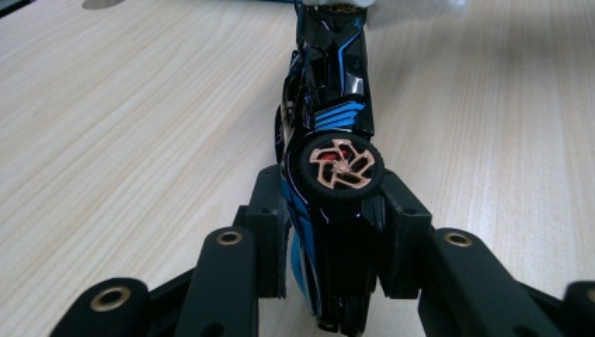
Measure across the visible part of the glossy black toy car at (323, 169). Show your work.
Real size ≈ 2.4 cm
Edge pixels: (282, 174), (381, 162)
Size in the image = √((381 − 282)² + (174 − 162)²) = 100 px
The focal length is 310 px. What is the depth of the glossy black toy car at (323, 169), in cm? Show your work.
Depth = focal length × real size / size in the image = 310 × 2.4 / 100 = 7.4 cm
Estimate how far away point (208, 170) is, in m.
0.167
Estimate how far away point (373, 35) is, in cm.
23.7
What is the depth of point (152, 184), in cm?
16.4
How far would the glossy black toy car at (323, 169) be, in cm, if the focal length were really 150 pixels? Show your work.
Depth = focal length × real size / size in the image = 150 × 2.4 / 100 = 3.6 cm
